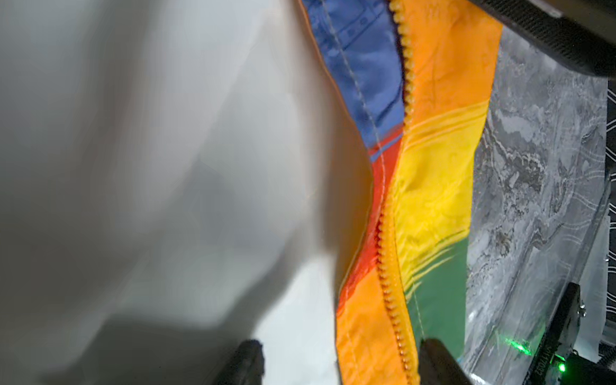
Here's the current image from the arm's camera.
Query: hey which is further back, the orange zipper at <393, 20> or pixel <62, 267>
Result: orange zipper at <393, 20>
Query: Depth to pixel <214, 111>, please. Use centimeters.
Result: 9.0
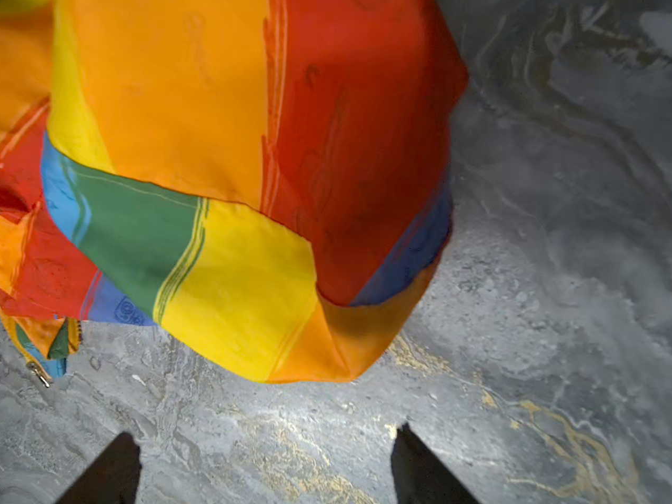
Query: hey which is further back, the fabric at <187, 135> or pixel <221, 459>
Result: pixel <221, 459>
Query: Depth to pixel <41, 433>, please. Use centimeters.
Result: 29.5
